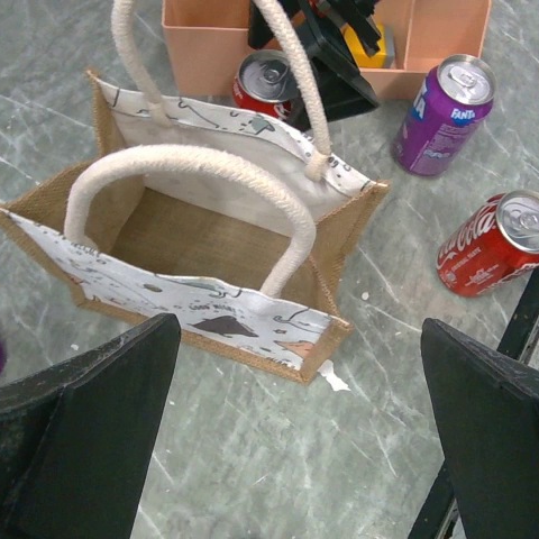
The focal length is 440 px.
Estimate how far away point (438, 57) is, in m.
0.529
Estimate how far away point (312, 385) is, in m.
0.391
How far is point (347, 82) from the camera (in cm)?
29.5
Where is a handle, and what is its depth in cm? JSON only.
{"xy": [161, 157], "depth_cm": 16.8}
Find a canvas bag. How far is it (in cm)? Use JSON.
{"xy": [175, 216], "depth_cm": 42.4}
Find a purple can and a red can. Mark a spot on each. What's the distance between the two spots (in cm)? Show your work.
Purple can: at (455, 98), depth ≈ 36.8 cm
Red can: at (514, 230), depth ≈ 33.3 cm
Gap in the image plane ≈ 12.0 cm
Depth gap = 36.8 - 33.3 = 3.5 cm
Total distance = sqrt(gap in the image plane^2 + depth gap^2) = sqrt(12.0^2 + 3.5^2) = 12.5 cm
